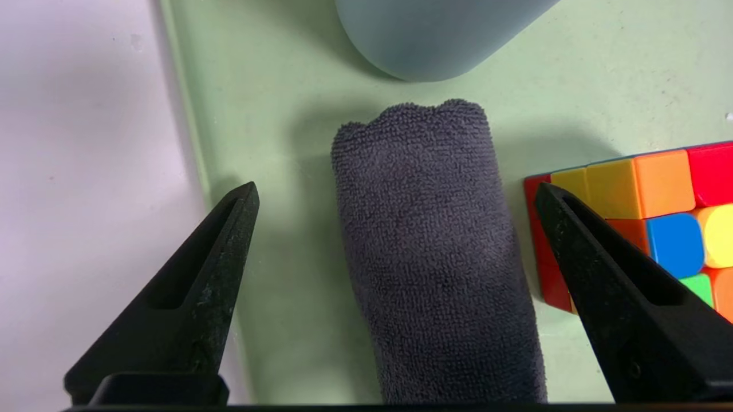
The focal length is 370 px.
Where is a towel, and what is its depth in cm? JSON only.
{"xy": [429, 258], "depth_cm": 10.2}
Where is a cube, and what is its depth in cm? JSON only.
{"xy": [659, 222], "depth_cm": 10.7}
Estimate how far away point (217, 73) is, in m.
0.139
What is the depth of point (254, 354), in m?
0.140
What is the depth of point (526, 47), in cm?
16.2
